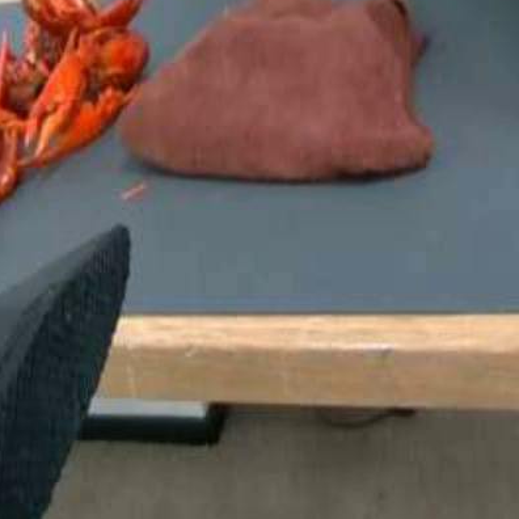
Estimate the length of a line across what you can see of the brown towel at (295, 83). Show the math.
Actual span ≈ 14.6 cm
Endpoints: (143, 83), (410, 83)
Span in pixels = 410 − 143 = 267 px
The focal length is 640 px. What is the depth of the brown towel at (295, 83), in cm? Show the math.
Depth = focal length × actual span ÷ span in pixels = 640 × 14.6 ÷ 267 = 35.0 cm
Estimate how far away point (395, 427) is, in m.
1.203
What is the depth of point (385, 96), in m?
0.329
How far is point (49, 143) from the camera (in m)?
0.345
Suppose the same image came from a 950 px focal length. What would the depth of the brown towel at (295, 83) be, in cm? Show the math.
Depth = focal length × actual span ÷ span in pixels = 950 × 14.6 ÷ 267 = 51.9 cm
